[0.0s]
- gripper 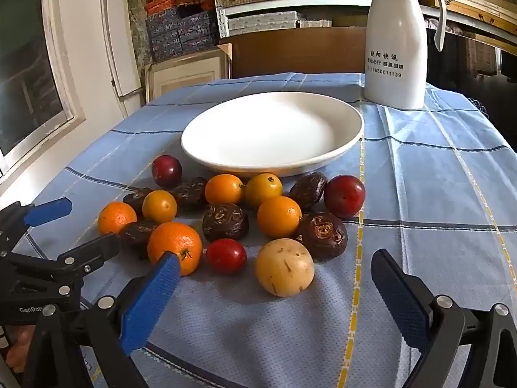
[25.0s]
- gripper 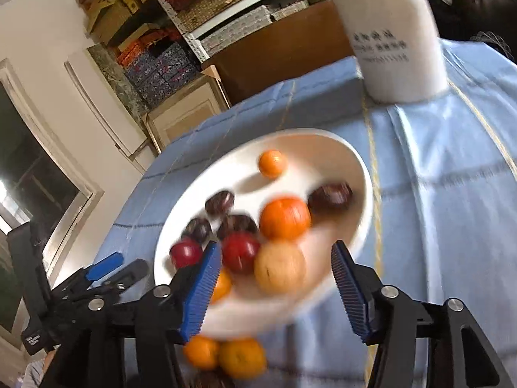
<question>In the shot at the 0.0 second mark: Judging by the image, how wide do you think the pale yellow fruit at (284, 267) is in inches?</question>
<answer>1.6 inches.</answer>
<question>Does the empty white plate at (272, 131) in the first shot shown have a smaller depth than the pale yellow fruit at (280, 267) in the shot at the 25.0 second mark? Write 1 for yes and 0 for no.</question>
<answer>0</answer>
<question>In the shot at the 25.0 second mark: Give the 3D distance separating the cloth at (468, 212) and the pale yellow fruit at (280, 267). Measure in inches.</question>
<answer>6.5 inches.</answer>
